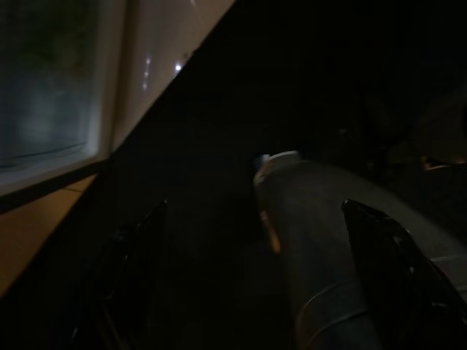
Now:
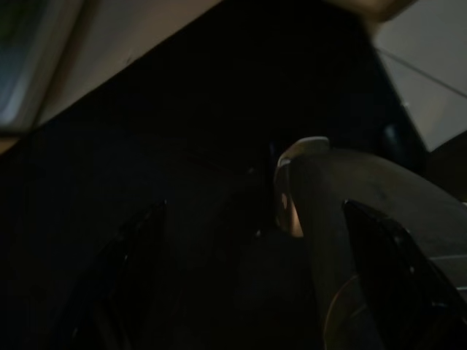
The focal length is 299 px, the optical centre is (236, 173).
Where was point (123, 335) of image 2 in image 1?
on the gripper
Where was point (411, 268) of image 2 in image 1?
on the gripper
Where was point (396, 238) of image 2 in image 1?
on the gripper
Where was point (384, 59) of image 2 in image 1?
out of view
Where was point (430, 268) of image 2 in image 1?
on the gripper
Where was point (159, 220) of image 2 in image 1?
on the gripper
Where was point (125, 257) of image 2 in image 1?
on the gripper
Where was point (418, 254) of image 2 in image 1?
on the gripper
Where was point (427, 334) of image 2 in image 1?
on the gripper
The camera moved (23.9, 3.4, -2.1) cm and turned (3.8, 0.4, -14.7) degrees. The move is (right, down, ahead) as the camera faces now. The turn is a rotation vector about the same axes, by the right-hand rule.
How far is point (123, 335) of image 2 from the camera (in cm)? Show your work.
Same point in image 1: it moves with the camera, so can't triangulate
Depth ~ 7.3 cm
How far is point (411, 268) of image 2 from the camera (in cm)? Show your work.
Same point in image 1: it moves with the camera, so can't triangulate
Depth ~ 7.4 cm
